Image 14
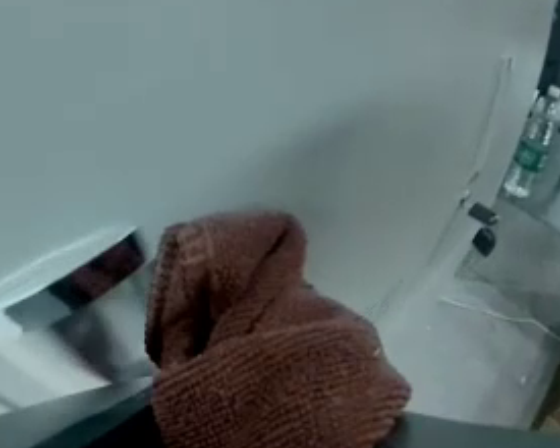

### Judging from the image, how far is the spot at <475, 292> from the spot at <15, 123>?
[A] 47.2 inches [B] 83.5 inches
A

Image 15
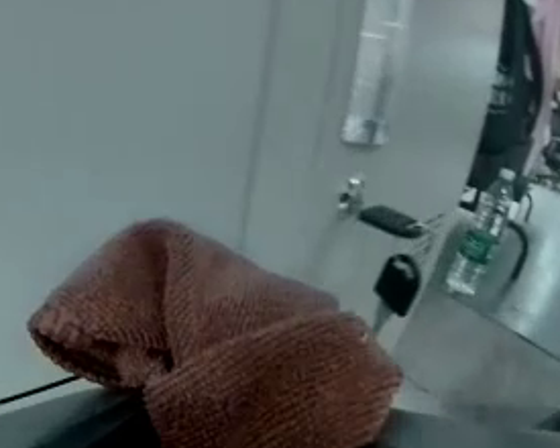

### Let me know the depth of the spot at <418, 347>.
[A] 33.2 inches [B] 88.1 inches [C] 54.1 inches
A

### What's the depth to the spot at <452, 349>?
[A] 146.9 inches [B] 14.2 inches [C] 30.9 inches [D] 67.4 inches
C

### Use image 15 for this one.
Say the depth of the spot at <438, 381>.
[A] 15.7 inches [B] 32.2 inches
B

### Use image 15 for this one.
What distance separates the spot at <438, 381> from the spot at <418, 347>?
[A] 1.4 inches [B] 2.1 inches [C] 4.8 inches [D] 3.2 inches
C

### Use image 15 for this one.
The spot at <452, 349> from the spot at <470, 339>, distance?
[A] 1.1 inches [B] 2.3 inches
B

